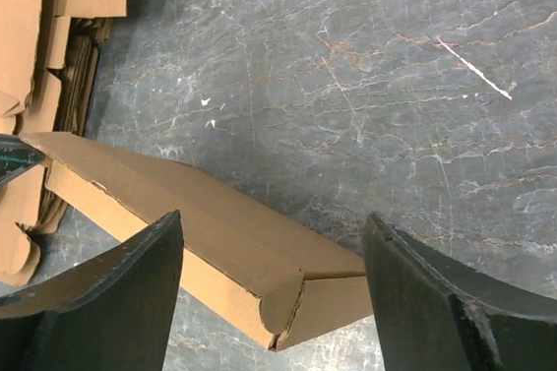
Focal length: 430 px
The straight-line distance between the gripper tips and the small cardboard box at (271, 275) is 4.3 cm.
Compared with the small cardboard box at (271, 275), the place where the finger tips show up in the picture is higher.
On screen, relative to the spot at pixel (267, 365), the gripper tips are higher.
